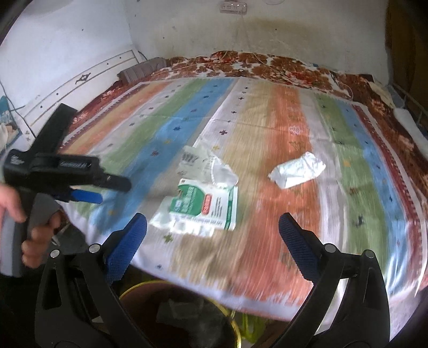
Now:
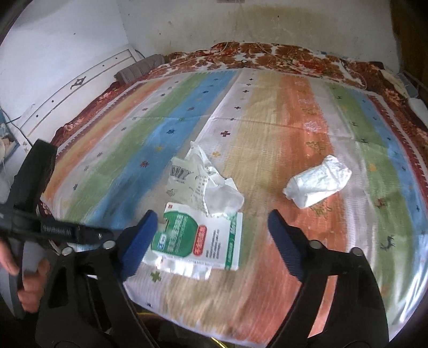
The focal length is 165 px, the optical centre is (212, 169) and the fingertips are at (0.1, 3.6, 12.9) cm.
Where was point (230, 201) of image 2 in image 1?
[229, 178]
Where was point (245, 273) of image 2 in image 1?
[240, 232]
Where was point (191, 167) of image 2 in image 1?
[199, 153]
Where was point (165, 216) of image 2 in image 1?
[179, 187]
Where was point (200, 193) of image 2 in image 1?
[209, 168]
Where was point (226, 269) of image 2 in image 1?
[226, 229]
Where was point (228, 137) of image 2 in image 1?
[225, 135]
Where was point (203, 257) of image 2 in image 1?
[209, 216]
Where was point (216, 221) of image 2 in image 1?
[218, 191]
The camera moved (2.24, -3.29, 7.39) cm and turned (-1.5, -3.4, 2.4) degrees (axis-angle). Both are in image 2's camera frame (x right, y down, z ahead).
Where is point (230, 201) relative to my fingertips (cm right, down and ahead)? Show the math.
Match in image 1: (229, 178)
Lens distortion: small
With the camera's turn undone = (229, 178) rotated by (1.5, 3.4, -2.4) degrees = (239, 173)
Parallax in y = 173 - 201 = -28 px
Pixels from centre = 173 - 169 = 4 px
Depth = (focal length * move down - pixels from centre * move ahead) / parallax = (165 * (-3.29) - 4 * 7.39) / (-28) = (-542.85 - 29.56) / (-28) = -572.41 / (-28) = 20.4 cm
Right of the camera = (x - centre x) * depth / focal length = (230 - 212) * 20.4 / 165 = 2.2 cm
Down from the camera = (y - centre y) * depth / focal length = (201 - 169) * 20.4 / 165 = 4.0 cm
Offset = (right, down, depth) - fingertips = (2.2, 4.0, 20.4) - (0.1, 3.6, 12.9) = (2.1, 0.4, 7.5) cm
Between the fingers? no
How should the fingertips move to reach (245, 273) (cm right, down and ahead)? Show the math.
Match in image 1: (240, 232)
Lens distortion: too large to triangulate
Estimated depth: about 16.2 cm
Right of the camera: about 3.9 cm
Down from the camera: about 12.1 cm
Offset = (right, down, depth) - fingertips = (3.9, 12.1, 16.2) - (0.1, 3.6, 12.9) = (3.8, 8.5, 3.3) cm
Between the fingers? no
